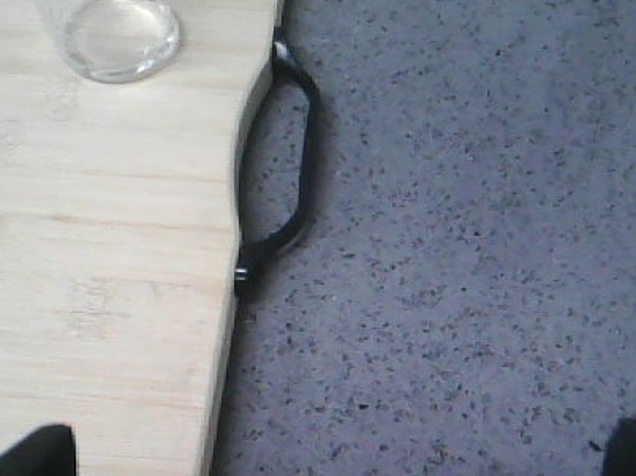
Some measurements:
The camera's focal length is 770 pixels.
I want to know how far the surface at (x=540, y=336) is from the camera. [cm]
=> roughly 26.1 cm
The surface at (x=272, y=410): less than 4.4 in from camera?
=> no
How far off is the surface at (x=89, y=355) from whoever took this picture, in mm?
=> roughly 242 mm
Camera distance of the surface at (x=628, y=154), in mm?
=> roughly 298 mm
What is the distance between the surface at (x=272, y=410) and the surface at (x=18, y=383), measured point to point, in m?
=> roughly 0.077 m
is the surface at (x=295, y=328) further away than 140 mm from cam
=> yes
